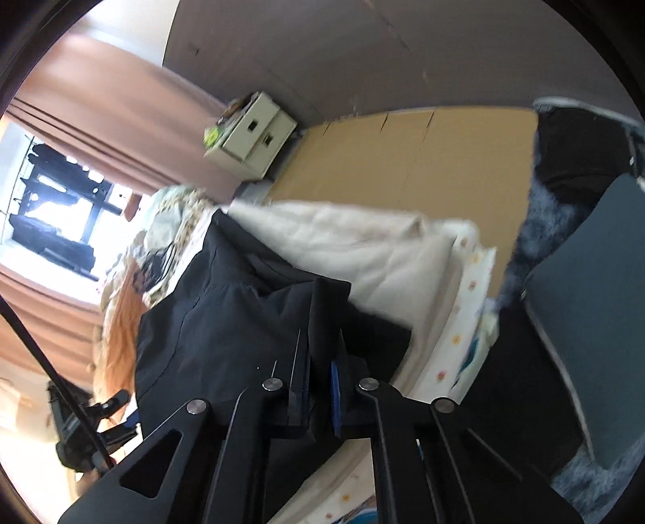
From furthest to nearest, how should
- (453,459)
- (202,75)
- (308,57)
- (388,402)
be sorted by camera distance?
(202,75) → (308,57) → (388,402) → (453,459)

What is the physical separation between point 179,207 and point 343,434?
99.6 cm

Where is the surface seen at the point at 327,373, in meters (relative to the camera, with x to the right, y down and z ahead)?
(0.004, 0.042, 0.099)

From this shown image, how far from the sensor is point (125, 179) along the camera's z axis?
1.21 meters

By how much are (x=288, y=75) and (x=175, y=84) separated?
0.82 m

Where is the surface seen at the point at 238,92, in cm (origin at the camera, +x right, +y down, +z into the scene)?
(-54.7, -123.9, 133.2)

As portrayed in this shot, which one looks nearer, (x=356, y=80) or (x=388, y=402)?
(x=388, y=402)

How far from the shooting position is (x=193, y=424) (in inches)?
2.26

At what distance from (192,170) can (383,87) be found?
4.063 ft

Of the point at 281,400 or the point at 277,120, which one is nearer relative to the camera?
the point at 281,400

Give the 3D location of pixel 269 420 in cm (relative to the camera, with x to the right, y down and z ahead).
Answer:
(-1.5, 4.7, 6.8)

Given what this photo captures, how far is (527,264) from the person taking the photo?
0.42 meters

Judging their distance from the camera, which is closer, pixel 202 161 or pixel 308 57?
pixel 308 57

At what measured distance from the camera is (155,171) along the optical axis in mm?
1255

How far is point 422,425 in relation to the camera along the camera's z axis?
0.202 feet

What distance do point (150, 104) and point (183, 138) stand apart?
0.37 m

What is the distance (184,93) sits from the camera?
3.844 feet

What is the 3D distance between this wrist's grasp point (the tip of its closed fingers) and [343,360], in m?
0.03

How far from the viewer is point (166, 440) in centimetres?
5.1

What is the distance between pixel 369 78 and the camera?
2.852ft

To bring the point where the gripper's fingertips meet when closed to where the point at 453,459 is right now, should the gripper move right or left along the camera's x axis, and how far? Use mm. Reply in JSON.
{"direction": "right", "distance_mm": 34}

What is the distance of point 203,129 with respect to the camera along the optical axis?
1.34 metres

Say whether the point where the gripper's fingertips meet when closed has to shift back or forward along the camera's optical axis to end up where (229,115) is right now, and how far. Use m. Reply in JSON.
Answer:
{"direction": "forward", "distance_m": 1.156}

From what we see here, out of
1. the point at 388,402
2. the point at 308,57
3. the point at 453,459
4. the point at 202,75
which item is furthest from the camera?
the point at 202,75

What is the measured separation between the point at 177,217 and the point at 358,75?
1.00 m

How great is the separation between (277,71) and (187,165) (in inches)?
32.09

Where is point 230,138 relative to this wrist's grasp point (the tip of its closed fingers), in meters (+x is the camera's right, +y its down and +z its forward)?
(-0.473, -0.762, 1.030)
